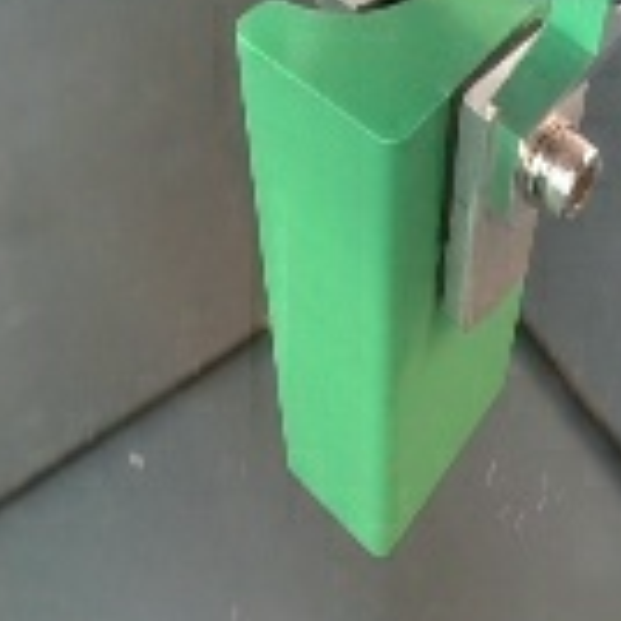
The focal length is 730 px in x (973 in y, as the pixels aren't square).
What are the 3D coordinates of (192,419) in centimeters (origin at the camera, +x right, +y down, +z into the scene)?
(-5.5, 3.9, 34.7)

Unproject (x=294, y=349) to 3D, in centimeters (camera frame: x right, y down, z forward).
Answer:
(-0.3, 0.7, 17.3)

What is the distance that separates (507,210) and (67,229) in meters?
0.245

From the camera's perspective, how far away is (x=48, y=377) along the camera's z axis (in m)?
0.329

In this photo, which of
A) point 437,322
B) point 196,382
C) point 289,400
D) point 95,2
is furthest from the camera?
point 196,382

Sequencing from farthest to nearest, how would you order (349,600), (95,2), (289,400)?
1. (95,2)
2. (349,600)
3. (289,400)

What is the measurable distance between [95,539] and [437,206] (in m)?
0.237

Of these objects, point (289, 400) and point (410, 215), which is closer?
point (410, 215)

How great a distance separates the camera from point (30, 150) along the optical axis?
1.055 ft

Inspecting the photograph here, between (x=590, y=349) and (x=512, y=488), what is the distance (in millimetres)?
63

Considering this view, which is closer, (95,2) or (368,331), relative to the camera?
(368,331)

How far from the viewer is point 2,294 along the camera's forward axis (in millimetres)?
320

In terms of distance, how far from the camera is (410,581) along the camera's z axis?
30.0 centimetres

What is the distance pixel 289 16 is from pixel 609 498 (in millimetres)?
249

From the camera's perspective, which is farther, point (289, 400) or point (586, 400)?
point (586, 400)

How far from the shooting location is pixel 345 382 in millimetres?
161

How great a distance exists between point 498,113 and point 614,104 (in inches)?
9.82

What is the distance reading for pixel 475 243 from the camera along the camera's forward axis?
5.32 inches

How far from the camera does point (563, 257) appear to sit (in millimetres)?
345

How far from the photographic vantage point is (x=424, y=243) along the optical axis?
136 mm

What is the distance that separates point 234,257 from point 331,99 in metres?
0.238

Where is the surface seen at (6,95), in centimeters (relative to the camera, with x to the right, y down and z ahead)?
(-12.4, -6.6, 31.8)

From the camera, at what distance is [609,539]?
30.3cm
